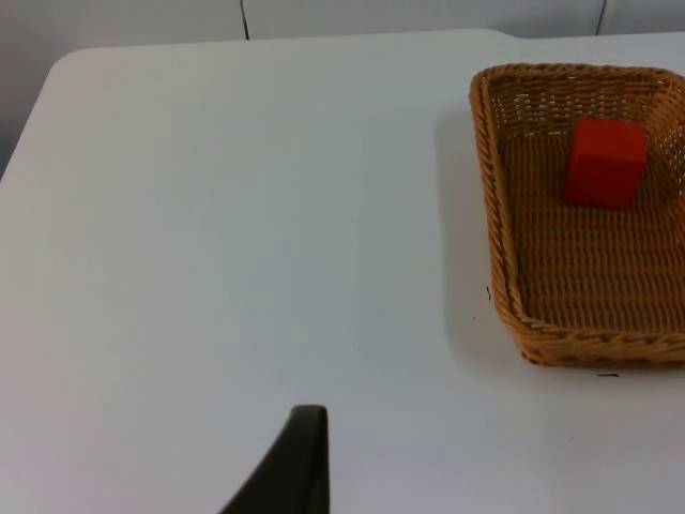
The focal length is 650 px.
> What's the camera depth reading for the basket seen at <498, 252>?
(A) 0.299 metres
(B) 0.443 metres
B
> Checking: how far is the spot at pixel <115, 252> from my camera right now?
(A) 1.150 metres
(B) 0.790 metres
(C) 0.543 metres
C
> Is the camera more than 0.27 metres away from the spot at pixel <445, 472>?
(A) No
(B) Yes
B
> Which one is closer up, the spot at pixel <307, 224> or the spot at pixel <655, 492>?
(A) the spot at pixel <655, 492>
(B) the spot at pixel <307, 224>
A
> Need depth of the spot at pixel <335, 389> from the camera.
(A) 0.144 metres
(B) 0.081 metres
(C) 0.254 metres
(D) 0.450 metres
D
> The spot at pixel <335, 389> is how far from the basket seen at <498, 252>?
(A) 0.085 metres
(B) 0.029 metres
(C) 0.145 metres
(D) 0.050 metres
C
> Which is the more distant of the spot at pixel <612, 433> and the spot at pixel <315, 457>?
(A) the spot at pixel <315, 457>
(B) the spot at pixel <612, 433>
B
